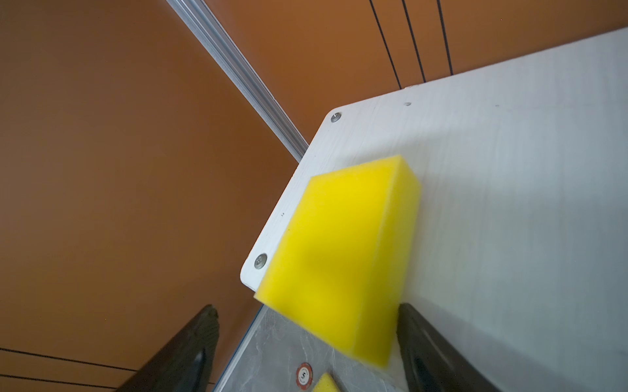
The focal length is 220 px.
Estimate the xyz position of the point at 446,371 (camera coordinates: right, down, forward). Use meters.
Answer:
(0.039, 0.048, 0.062)

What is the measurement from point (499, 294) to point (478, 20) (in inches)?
11.39

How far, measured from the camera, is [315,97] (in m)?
0.483

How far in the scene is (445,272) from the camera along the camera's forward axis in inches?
4.01

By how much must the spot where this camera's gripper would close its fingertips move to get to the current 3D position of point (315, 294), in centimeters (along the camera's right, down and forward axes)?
(0.5, -0.4, 1.0)

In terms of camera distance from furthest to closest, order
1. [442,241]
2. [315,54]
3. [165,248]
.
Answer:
[165,248] → [315,54] → [442,241]

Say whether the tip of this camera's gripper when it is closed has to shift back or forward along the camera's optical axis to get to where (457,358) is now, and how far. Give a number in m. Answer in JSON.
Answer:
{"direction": "back", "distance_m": 0.031}

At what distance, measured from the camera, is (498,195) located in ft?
0.354

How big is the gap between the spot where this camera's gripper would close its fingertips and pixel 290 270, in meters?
0.030

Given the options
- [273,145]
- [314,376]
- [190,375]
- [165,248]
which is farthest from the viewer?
[273,145]

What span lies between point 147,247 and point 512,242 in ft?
1.848

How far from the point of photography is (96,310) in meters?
0.420

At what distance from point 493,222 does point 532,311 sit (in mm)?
36

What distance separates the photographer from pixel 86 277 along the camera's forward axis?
40.5 centimetres

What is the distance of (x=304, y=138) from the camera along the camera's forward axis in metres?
0.643

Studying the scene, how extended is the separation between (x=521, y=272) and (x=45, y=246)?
1.954ft

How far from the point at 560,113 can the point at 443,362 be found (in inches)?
5.25

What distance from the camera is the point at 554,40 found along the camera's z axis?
0.225 m

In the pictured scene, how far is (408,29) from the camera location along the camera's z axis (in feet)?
0.941

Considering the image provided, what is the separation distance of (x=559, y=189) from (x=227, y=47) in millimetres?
568

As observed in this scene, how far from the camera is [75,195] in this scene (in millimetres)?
382

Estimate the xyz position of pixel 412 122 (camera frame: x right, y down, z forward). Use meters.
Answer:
(0.083, -0.049, 0.171)

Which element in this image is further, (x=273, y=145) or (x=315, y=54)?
(x=273, y=145)

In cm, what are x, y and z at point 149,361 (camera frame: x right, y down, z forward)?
(-4.6, 4.8, 6.5)

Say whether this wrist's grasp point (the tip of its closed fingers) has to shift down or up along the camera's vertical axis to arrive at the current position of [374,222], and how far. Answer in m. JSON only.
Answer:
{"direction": "up", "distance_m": 0.036}

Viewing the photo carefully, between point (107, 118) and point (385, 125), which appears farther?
point (107, 118)

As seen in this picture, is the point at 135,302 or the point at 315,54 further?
the point at 135,302
